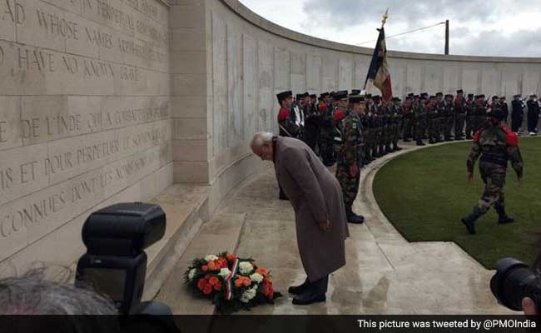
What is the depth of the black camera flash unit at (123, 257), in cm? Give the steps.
Edges: (125, 202), (125, 314)
Real size ≈ 31.4 cm
Apparent size = 314 − 202 = 112 px
Focal length ≈ 510 px
Distance = focal length × real size ÷ apparent size = 510 × 31.4 ÷ 112 = 143.0 cm
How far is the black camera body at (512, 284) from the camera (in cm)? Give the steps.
Edges: (514, 258), (514, 310)
Real size ≈ 17.1 cm
Apparent size = 310 − 258 = 52 px
Distance = focal length × real size ÷ apparent size = 510 × 17.1 ÷ 52 = 167.7 cm
